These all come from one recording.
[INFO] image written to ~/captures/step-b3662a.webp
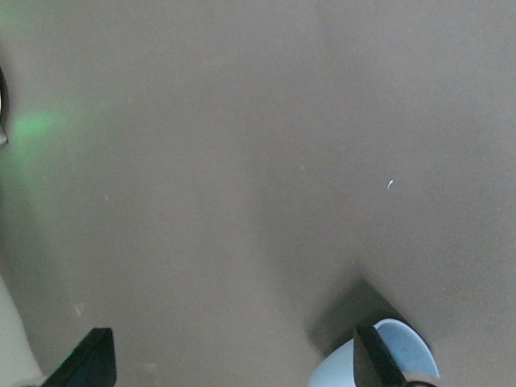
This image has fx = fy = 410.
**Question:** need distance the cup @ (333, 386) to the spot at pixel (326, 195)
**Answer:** 16.7cm

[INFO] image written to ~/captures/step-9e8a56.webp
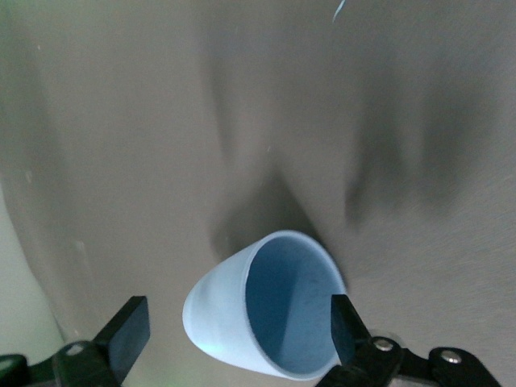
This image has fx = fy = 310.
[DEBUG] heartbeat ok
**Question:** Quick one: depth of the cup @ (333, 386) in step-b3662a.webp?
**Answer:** 35.2cm

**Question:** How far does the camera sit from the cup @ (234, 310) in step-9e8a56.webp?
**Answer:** 15.0cm

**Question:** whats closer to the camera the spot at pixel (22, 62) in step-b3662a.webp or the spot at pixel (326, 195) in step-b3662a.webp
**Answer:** the spot at pixel (326, 195) in step-b3662a.webp

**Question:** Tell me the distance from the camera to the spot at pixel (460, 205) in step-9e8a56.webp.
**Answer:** 14.4cm

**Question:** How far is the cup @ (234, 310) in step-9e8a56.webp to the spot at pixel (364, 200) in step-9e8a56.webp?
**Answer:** 9.0cm

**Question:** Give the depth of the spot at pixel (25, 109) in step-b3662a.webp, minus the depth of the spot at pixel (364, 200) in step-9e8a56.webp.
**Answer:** 36.0cm

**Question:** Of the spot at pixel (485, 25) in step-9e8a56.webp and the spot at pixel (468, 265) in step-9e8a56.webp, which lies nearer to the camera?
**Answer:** the spot at pixel (485, 25) in step-9e8a56.webp

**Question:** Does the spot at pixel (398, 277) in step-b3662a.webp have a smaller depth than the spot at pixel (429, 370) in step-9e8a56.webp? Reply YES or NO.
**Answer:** NO

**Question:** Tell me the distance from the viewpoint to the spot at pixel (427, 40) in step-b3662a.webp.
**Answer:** 28.4cm

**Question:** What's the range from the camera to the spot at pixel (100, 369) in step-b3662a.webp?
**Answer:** 13.8cm

